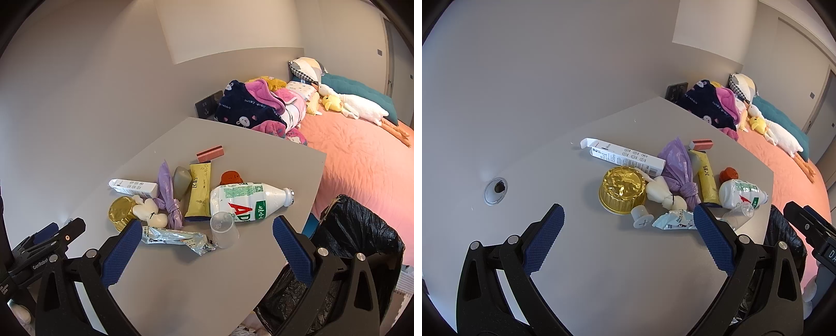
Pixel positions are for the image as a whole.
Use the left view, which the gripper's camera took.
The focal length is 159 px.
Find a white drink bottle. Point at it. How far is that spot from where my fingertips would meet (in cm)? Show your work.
Where the fingertips would meet: pixel (209, 217), depth ≈ 12.9 cm
White drink bottle: pixel (246, 202), depth ≈ 23.9 cm
Forward = object depth − fingertip depth = 23.9 − 12.9 = 11.0 cm
Right of the fingertips ≈ 5.8 cm
Down from the fingertips ≈ 0.6 cm
Distance = √(forward² + right² + down²) = √(11.0² + 5.8² + 0.6²) = 12.4 cm
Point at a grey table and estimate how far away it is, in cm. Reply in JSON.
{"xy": [259, 160], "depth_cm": 34.4}
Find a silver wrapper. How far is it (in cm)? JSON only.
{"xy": [176, 237], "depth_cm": 22.6}
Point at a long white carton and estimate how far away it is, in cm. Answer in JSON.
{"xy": [133, 186], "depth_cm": 32.9}
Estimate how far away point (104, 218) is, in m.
0.317
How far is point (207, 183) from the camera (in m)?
0.307
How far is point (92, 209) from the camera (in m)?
0.346
